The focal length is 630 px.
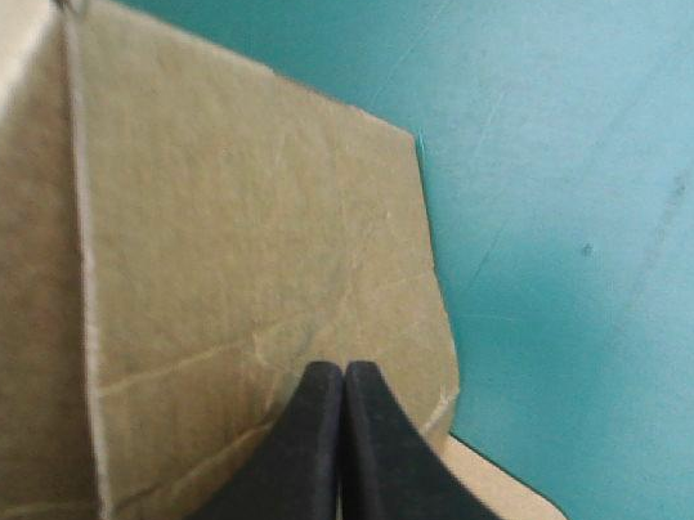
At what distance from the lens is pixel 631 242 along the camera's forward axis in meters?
0.23

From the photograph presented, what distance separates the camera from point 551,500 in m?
0.24

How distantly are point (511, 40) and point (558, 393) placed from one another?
0.446ft

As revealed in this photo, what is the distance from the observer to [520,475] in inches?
9.76

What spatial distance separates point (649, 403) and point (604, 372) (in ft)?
0.06

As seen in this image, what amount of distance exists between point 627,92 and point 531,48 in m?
0.04

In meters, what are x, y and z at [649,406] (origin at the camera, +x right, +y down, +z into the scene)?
(0.109, 0.052, 0.235)

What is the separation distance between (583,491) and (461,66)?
0.551 feet

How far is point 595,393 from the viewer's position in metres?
0.24

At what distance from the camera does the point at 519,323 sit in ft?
0.81

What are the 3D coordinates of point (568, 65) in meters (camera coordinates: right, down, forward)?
(0.083, -0.074, 0.241)

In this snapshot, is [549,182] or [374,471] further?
[549,182]

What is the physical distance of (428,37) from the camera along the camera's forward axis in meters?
0.26

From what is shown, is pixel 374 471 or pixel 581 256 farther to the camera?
pixel 581 256

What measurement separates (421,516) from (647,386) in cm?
19.1

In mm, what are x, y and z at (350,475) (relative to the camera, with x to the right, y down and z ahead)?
(1, 33, 98)

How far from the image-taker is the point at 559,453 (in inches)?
9.59

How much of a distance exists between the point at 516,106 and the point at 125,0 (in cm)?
18.5

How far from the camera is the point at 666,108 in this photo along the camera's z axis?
0.758ft

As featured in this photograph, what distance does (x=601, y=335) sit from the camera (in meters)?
0.24

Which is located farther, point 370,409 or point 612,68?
point 612,68
